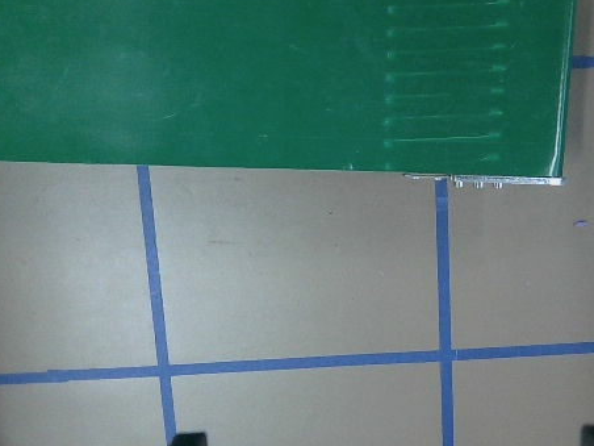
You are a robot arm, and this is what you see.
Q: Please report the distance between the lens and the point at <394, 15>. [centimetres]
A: The distance from the camera to the point at <394, 15> is 40.9 cm.
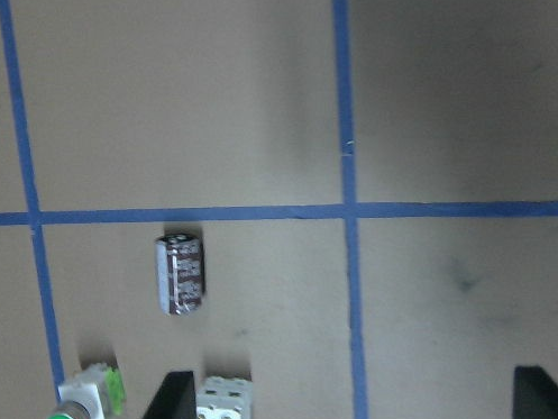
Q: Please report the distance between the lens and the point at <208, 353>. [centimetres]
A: The distance from the camera to the point at <208, 353> is 41.1 cm.
